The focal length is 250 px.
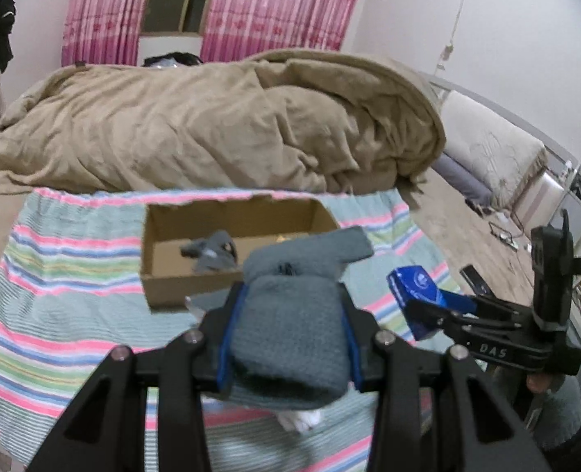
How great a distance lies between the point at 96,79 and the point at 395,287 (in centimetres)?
82.8

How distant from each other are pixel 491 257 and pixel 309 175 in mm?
651

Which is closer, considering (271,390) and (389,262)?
(271,390)

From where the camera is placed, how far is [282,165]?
0.459m

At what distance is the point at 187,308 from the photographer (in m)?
0.270

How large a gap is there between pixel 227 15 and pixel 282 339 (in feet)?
9.373

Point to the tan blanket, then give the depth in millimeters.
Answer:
[214,126], 415 millimeters

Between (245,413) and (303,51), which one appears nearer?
(245,413)

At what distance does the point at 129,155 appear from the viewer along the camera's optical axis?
1.260 feet

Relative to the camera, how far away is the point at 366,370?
0.215 feet

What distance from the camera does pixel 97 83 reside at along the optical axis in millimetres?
428

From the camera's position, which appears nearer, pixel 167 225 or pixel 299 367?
pixel 299 367

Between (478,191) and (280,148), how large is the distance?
1.051 m

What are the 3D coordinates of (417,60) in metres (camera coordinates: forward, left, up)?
(1.607, -1.134, 1.537)

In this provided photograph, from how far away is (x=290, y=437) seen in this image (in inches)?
7.48

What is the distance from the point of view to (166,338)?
0.234 m

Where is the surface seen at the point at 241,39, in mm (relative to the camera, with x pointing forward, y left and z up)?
(1985, 506, 2026)

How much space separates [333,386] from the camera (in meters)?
0.068

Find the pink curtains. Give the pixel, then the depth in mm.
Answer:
(248,14), 1785 mm
